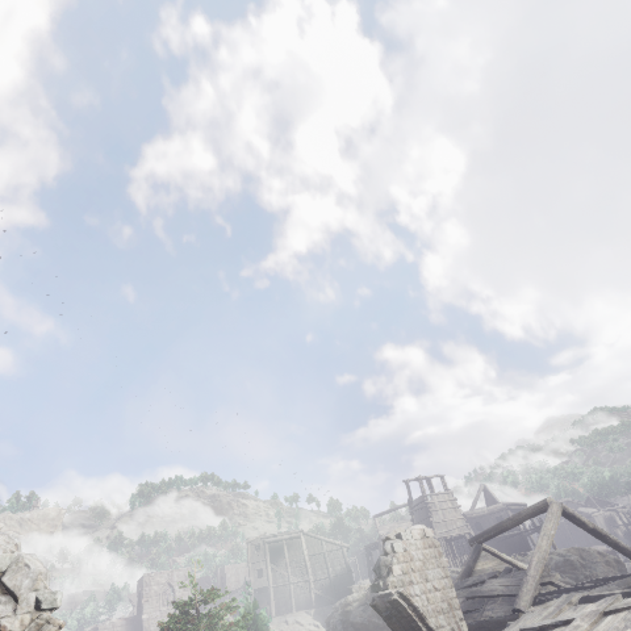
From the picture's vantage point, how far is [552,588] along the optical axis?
60.6 feet

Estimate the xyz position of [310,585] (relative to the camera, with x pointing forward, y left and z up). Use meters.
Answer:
(46.58, 0.51, -32.36)

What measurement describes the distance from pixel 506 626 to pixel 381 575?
3940 mm

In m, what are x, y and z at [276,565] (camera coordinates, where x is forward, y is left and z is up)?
(48.83, 4.73, -31.34)

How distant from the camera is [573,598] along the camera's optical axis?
35.3 feet

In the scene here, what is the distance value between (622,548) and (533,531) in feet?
116

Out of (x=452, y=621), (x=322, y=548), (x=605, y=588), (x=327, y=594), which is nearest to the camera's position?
(x=452, y=621)

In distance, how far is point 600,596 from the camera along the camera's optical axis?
12046 mm

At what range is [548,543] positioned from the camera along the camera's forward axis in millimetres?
13805

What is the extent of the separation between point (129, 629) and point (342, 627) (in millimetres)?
37126

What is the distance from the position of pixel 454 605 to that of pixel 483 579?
348cm

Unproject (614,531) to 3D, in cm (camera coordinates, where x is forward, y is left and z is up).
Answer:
(6781, -5084, -3750)

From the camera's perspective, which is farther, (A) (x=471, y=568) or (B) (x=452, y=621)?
(A) (x=471, y=568)

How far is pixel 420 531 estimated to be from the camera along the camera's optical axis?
13.1 metres

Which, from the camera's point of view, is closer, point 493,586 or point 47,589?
point 47,589

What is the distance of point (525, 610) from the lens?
1169 cm

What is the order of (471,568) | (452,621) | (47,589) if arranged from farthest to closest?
1. (471,568)
2. (452,621)
3. (47,589)

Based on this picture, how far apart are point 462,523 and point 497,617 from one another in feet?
91.7

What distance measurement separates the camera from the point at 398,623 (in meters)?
10.7

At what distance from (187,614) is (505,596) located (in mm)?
11086

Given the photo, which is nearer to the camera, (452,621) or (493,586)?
(452,621)

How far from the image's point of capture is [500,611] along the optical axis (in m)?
12.5

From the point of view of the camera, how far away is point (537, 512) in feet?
52.4
